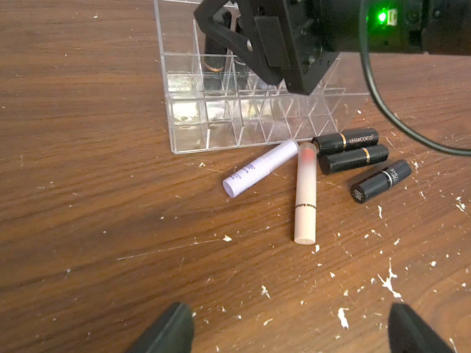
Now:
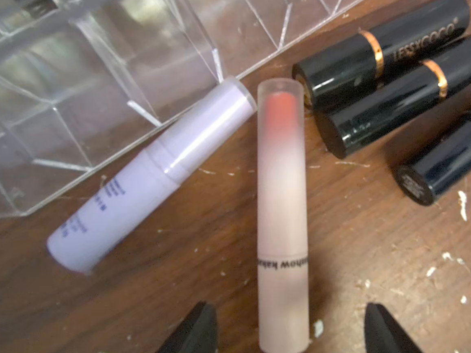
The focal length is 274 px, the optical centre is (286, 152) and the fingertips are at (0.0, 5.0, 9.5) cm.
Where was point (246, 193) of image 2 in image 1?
[290, 185]
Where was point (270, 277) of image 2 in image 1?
[302, 209]
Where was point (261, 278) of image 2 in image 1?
[298, 211]
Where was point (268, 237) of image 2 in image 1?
[302, 195]
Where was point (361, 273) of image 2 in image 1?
[336, 229]
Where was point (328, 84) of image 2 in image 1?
[326, 147]
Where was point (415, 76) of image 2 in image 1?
[358, 151]
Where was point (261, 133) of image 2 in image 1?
[300, 160]
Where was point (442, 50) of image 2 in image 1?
[369, 146]
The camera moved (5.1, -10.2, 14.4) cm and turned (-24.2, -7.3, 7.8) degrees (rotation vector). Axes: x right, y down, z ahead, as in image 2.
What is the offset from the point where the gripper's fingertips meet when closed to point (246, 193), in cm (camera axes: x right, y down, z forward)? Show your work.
Same point in image 1: (290, 185)
Lens distortion: small
With the camera's turn undone = (290, 185) rotated by (24.2, 7.3, -7.8) degrees = (323, 63)
Disparity in y = 63 - 193 = -130 px
Pixels from centre = 63 - 152 = -89 px
Depth = (focal length · move down - pixels from centre · move ahead) / disparity = (274 · (-10.2) - (-89) · 14.4) / (-130) = (-2794.8 - (-1281.6)) / (-130) = -1513.2 / (-130) = 11.6 cm
Right of the camera = (x - centre x) · depth / focal length = (246 - 286) · 11.6 / 274 = -1.7 cm
Down from the camera = (y - centre y) · depth / focal length = (193 - 152) · 11.6 / 274 = 1.7 cm
From the fingertips = (right, down, depth) - fingertips = (-1.7, 1.7, 11.6) - (0.0, 5.0, 9.5) = (-1.7, -3.3, 2.1) cm
Would closing now pinch that exact spot? no
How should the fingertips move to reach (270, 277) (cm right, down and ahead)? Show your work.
Same point in image 1: (302, 209)
Lens distortion: small
With the camera's turn undone = (302, 209) rotated by (24.2, 7.3, -7.8) degrees = (338, 86)
Disparity in y = 86 - 277 = -191 px
Pixels from centre = 86 - 152 = -66 px
Depth = (focal length · move down - pixels from centre · move ahead) / disparity = (274 · (-10.2) - (-66) · 14.4) / (-191) = (-2794.8 - (-950.4)) / (-191) = -1844.4 / (-191) = 9.7 cm
Right of the camera ≈ -0.6 cm
Down from the camera ≈ 4.1 cm
From the fingertips = (right, down, depth) - fingertips = (-0.6, 4.1, 9.7) - (0.0, 5.0, 9.5) = (-0.6, -0.9, 0.2) cm
Would closing now pinch that exact spot? maybe
